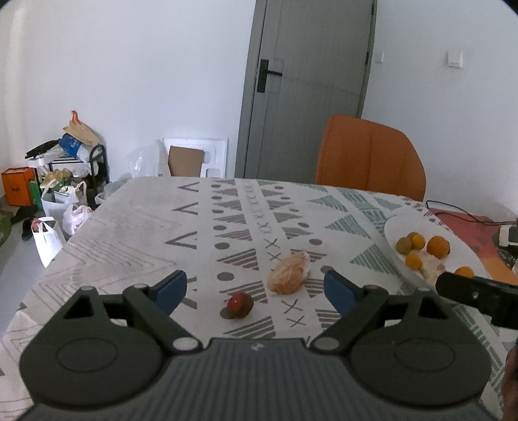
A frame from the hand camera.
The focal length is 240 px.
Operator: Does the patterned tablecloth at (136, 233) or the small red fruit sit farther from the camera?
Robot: patterned tablecloth
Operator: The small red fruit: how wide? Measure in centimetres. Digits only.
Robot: 2.3
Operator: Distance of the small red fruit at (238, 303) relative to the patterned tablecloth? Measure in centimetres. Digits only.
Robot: 18.8
